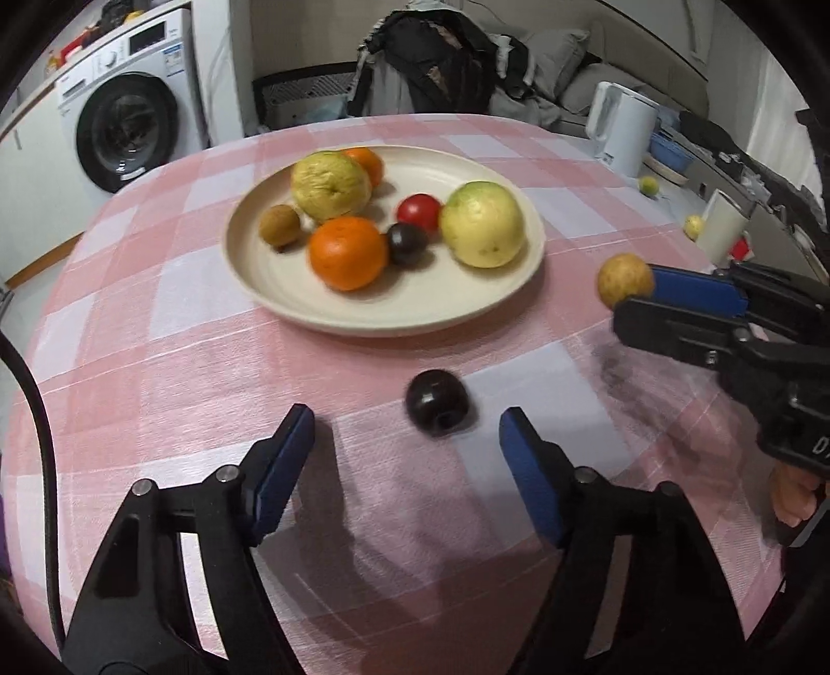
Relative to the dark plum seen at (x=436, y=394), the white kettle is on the right in the image.
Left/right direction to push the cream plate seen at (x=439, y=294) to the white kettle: right.
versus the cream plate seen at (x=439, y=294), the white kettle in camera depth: farther
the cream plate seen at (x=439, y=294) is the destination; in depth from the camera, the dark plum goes farther
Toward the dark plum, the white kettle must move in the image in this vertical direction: down.
